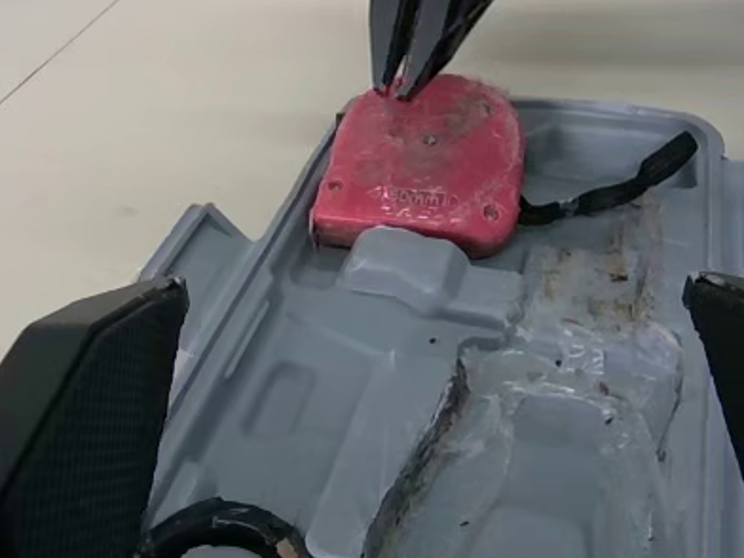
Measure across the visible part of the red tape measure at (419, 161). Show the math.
True size: about 6.1 cm
Edge pixels: (331, 155), (524, 169)
Size in the image = sqrt((524 - 331)^2 + (169 - 155)^2) = 194 px
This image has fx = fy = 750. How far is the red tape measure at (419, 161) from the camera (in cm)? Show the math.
Depth = focal length * true size / size in the image = 750 * 6.1 / 194 = 23.6 cm
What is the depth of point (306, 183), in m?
0.242
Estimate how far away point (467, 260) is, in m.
0.210
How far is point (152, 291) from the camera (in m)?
0.093
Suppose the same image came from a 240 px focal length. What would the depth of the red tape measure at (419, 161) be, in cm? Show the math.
Depth = focal length * true size / size in the image = 240 * 6.1 / 194 = 7.5 cm
